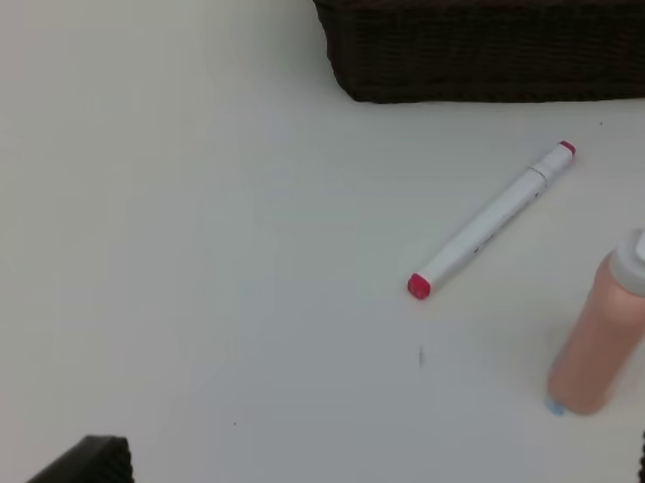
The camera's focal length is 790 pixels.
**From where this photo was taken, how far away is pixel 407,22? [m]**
About 0.436 meters.

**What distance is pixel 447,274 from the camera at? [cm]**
About 44.0 centimeters.

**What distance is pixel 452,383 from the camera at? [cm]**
About 41.3 centimeters.

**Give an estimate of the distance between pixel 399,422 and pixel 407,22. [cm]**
About 21.6 centimeters.

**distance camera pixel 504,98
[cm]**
About 51.2 centimeters.

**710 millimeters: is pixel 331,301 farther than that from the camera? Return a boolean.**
False

